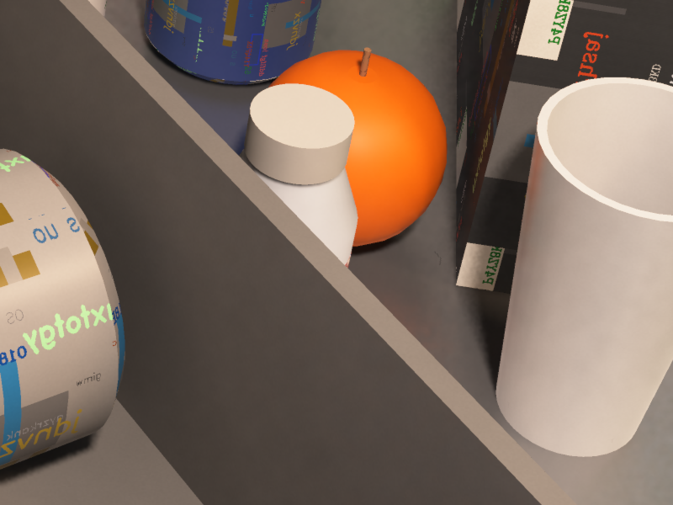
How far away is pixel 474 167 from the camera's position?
0.71 m

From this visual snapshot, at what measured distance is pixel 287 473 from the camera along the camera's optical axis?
0.57 metres

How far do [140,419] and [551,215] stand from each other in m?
0.14

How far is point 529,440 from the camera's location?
66.7cm

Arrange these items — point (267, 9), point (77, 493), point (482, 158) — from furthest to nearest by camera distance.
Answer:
point (267, 9) → point (482, 158) → point (77, 493)

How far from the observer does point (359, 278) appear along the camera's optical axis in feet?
2.34

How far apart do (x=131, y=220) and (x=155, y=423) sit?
0.07 meters

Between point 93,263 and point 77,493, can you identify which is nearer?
point 93,263

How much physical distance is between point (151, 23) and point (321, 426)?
27.7cm

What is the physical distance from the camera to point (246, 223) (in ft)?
1.81

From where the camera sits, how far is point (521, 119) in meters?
0.67

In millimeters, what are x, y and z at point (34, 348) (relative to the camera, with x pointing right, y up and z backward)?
(-82, -26, -565)

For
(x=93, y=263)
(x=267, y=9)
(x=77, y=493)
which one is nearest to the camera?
(x=93, y=263)

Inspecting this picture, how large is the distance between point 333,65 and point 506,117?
0.07 meters

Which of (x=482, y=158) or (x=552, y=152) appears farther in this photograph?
(x=482, y=158)

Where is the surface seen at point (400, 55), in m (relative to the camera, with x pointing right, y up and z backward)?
(0.025, 0.077, -0.818)

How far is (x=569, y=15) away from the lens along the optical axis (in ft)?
2.11

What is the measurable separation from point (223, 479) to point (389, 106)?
0.15m

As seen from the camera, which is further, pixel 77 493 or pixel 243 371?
pixel 77 493

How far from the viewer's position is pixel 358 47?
0.82m

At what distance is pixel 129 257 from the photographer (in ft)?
2.01

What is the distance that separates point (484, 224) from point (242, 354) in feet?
0.50

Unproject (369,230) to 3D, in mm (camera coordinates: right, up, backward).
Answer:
(11, 7, -698)
